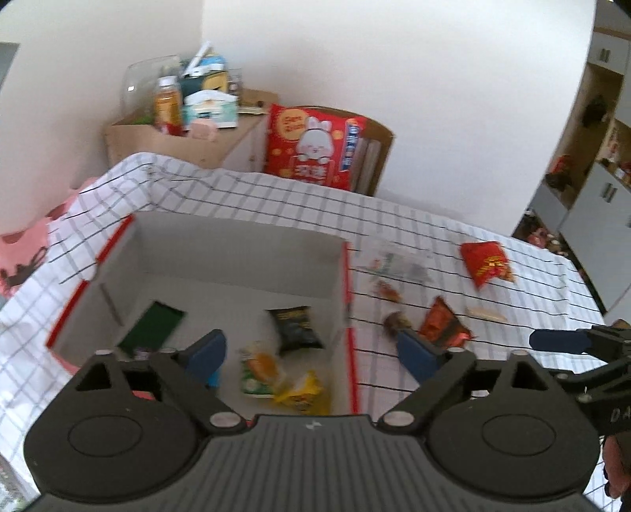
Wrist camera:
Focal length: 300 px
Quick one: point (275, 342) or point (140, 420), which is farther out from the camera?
point (275, 342)
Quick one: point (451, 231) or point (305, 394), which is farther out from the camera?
point (451, 231)
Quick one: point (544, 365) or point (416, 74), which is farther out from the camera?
point (416, 74)
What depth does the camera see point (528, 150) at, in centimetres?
99.0
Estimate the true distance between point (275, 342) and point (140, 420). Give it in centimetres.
29.7
